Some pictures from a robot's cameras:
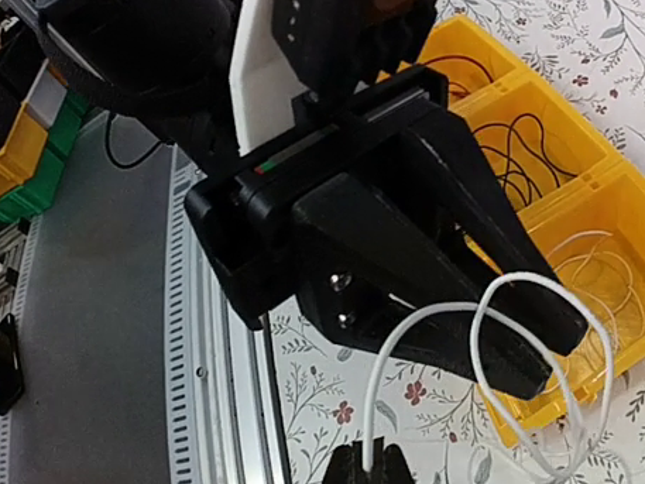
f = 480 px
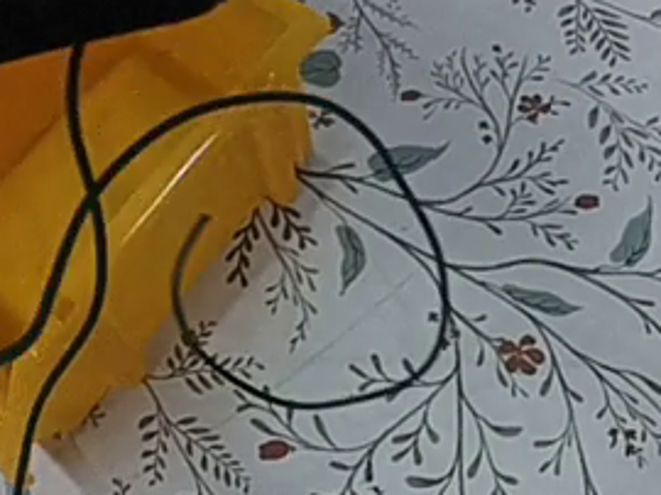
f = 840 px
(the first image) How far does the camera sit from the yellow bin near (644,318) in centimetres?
Somewhere near 30.0 centimeters.
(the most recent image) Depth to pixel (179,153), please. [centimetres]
Close to 24.6 centimeters.
